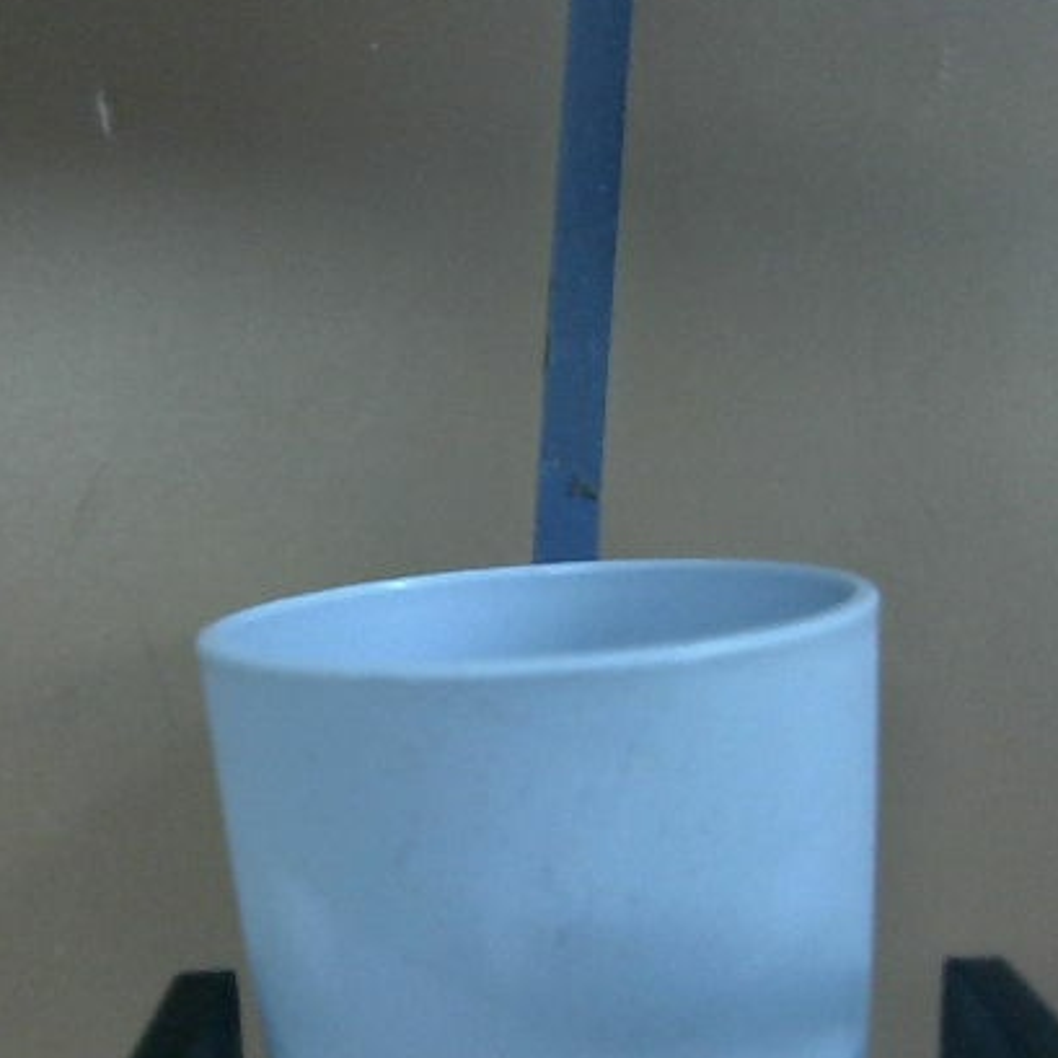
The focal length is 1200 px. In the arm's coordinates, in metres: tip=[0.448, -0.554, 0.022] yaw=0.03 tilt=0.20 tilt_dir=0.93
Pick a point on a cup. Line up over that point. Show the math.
Cup: at (549, 808)
Going straight down, the gripper lands at: (583, 998)
Error right in the picture ≈ -0.010 m
Error up in the picture ≈ 0.031 m
Picture right, in the arm's axes = (cos(yaw), sin(yaw)) = (cos(0.03), sin(0.03)) = (1.000, 0.030)
Picture up, in the arm's axes = (-sin(yaw), cos(yaw)) = (-0.030, 1.000)
Move = error right * picture right + error up * picture up = -0.010 * (1.000, 0.030) + 0.031 * (-0.030, 1.000) = (-0.011, 0.031) m
Target = tip + move = (0.448, -0.554) + (-0.011, 0.031) = (0.437, -0.523) m
Length of the move = sqrt((-0.011)^2 + 0.031^2) = 0.033 m
Already lined up (within 0.02 m)? 0.033 >= 0.02, so no
